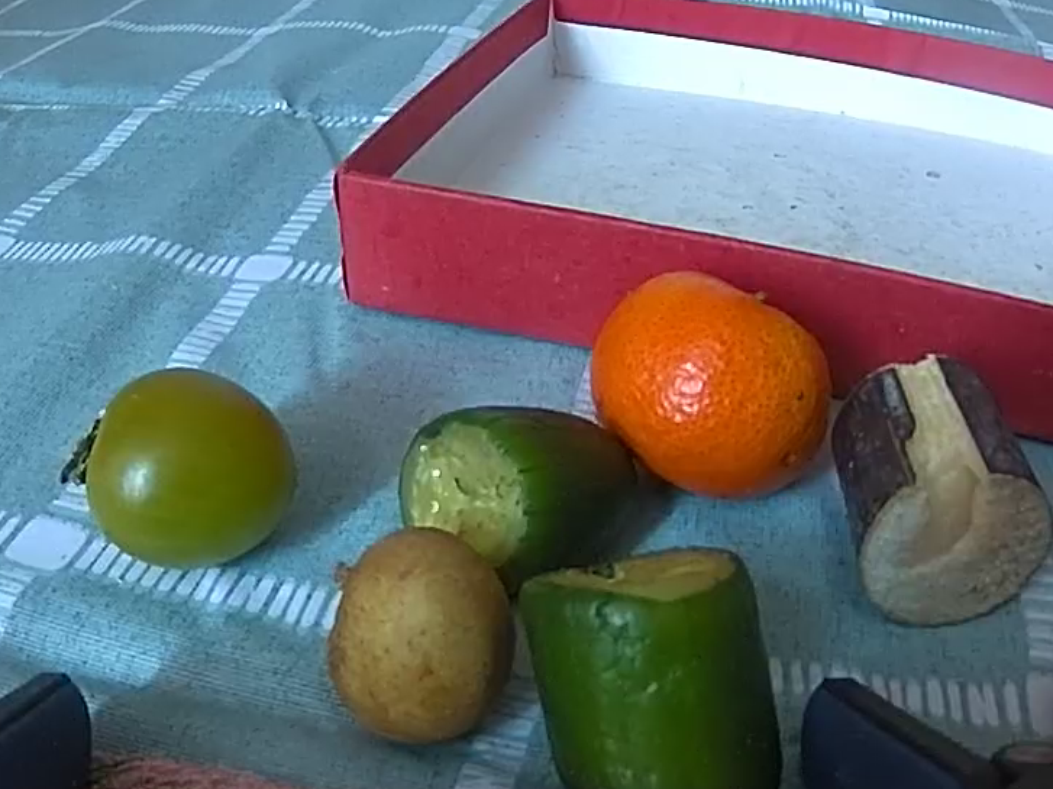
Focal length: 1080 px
I need the width of the green tomato near column 183, row 469. Measure in inches.
~1.3 in
For my lab report, what is the width of the orange near column 706, row 378? Measure in inches.
~1.7 in
Determine the distance from the orange near column 706, row 378 to the green tomato near column 183, row 469. Measure in inches.
~3.4 in
